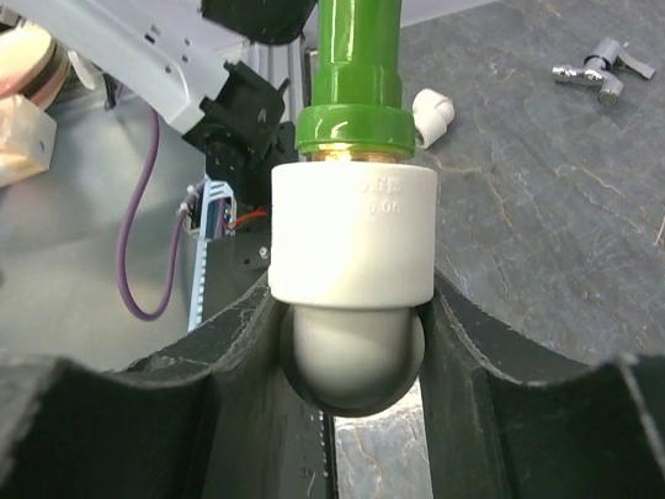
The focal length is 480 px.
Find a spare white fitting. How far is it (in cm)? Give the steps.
Pixel: (432, 115)
Endpoints: (433, 90), (433, 142)
Apparent size = 142 - 90 = 52 px
Physical size ≈ 5.9 cm
Distance = focal length · physical size / apparent size = 480 · 5.9 / 52 = 54.5 cm
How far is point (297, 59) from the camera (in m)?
0.676
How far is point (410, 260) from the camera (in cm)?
10.4
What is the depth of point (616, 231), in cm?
41.8
